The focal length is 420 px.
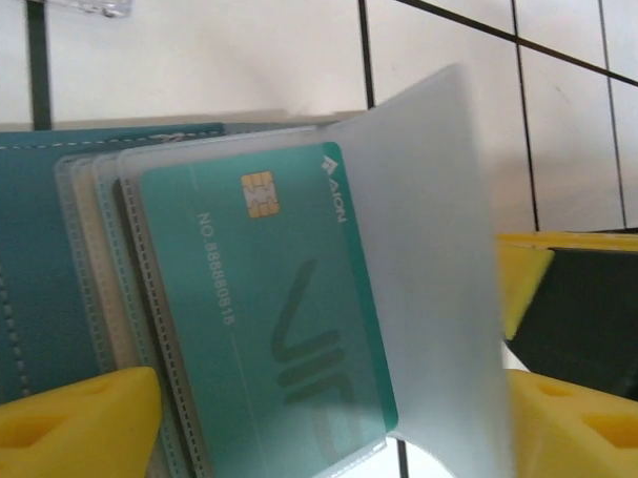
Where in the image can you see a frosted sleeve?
(435, 245)

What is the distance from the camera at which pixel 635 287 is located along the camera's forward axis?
0.11m

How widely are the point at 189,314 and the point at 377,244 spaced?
0.06 meters

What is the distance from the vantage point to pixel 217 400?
100 mm

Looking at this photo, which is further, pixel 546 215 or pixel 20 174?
pixel 546 215

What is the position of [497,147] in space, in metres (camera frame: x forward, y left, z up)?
(0.188, -0.081, 0.042)

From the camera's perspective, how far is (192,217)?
10.0 cm

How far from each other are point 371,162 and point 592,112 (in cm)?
18.9

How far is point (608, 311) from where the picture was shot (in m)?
0.12

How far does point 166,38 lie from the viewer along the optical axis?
0.11 meters

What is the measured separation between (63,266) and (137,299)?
0.02m

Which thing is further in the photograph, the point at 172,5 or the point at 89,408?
the point at 172,5

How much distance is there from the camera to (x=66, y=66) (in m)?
0.10

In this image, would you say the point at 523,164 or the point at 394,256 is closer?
the point at 394,256

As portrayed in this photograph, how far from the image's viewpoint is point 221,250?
103 millimetres

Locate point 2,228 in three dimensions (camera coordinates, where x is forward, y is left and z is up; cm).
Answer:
(8.3, 6.4, 0.2)

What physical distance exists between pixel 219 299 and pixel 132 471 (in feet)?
0.13

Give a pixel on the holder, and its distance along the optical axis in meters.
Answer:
(268, 309), 0.109 meters

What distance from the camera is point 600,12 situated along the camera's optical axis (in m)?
0.26
